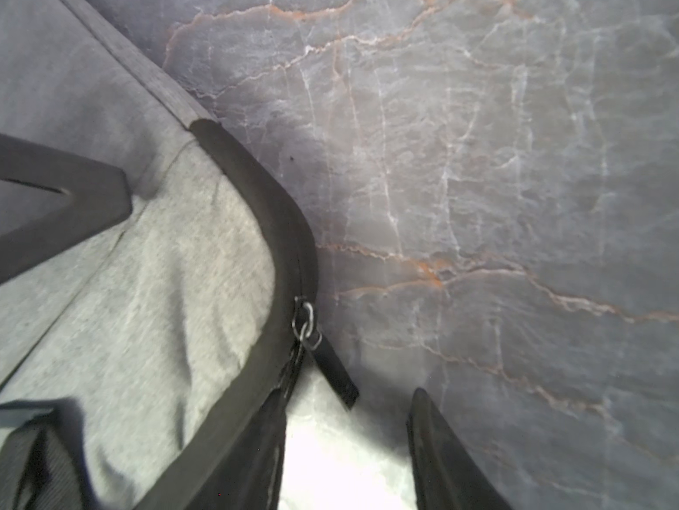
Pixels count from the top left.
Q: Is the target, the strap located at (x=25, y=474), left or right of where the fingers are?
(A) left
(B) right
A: (A)
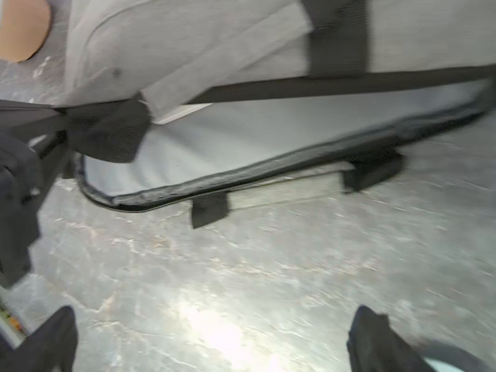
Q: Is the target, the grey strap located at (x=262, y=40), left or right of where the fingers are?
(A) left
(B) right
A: (B)
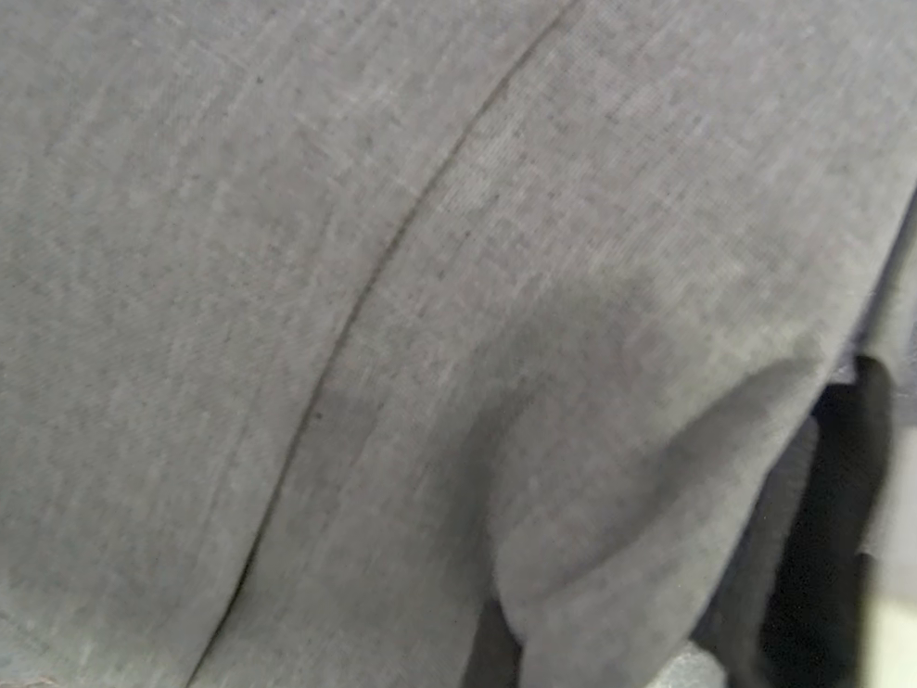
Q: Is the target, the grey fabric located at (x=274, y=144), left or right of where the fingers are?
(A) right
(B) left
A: (B)
